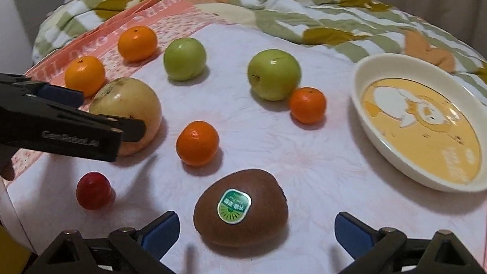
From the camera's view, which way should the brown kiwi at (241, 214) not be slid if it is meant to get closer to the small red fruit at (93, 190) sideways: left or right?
Right.

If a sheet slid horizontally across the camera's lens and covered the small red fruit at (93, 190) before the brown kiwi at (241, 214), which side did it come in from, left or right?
Left.

